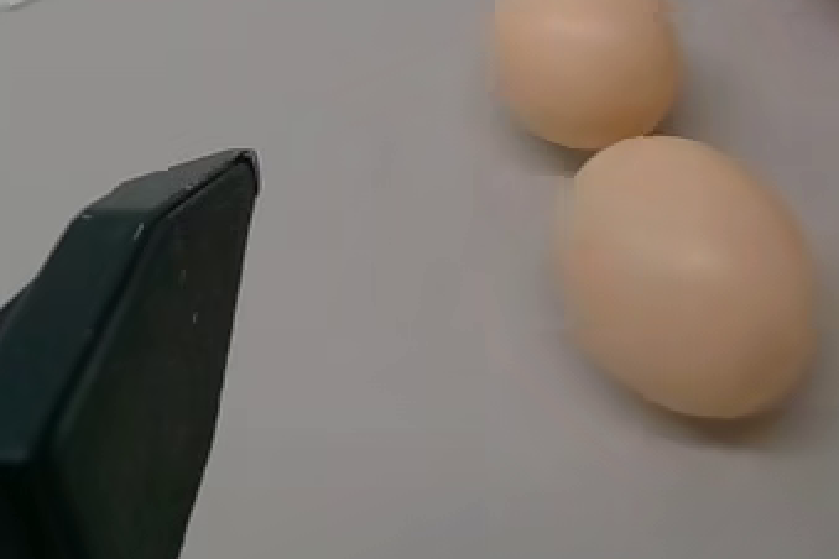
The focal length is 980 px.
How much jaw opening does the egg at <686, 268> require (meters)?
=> The egg at <686, 268>: about 0.039 m.
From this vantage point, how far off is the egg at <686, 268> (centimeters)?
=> 14.2 cm or so.
